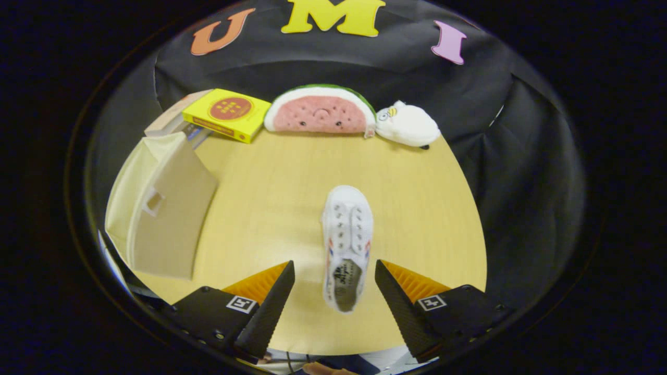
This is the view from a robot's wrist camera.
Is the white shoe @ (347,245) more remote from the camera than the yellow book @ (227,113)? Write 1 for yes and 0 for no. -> 0
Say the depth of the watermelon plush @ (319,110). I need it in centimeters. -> roughly 36.4 centimeters
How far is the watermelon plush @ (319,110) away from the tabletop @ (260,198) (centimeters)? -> roughly 26.9 centimeters
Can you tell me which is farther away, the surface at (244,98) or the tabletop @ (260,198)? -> the surface at (244,98)
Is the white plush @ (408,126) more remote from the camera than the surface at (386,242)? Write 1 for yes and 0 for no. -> 1
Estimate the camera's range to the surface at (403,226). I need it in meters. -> roughly 0.319 meters
